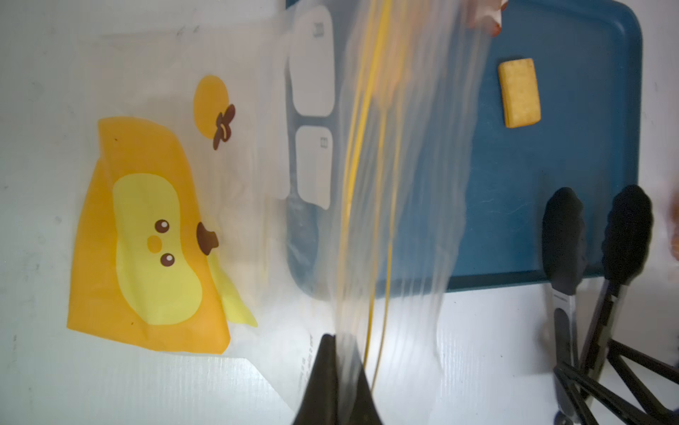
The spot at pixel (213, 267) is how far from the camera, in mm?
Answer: 167 mm.
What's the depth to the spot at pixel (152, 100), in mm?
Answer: 158 mm.
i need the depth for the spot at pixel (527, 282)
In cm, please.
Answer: 23.1 cm.
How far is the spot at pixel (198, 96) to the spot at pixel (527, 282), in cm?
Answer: 32.1 cm.
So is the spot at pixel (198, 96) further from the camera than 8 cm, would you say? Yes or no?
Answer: Yes.
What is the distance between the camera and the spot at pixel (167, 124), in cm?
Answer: 15.9 cm.
